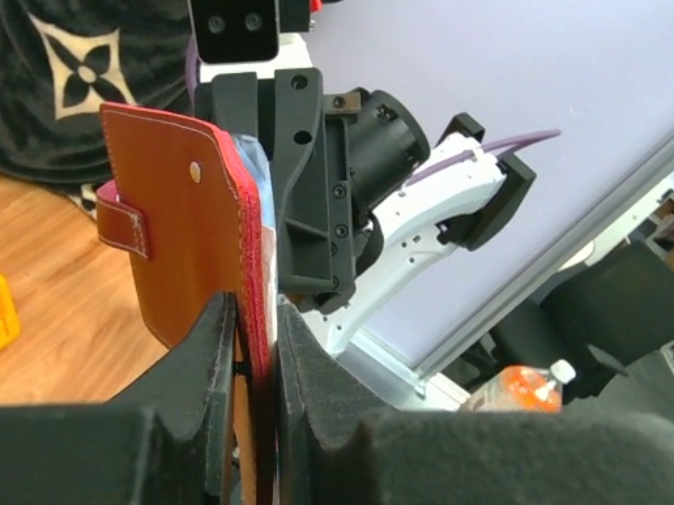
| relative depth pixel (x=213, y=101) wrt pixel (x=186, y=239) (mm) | 93 |
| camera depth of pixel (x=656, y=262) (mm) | 2671 |
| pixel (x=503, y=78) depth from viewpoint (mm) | 793 |
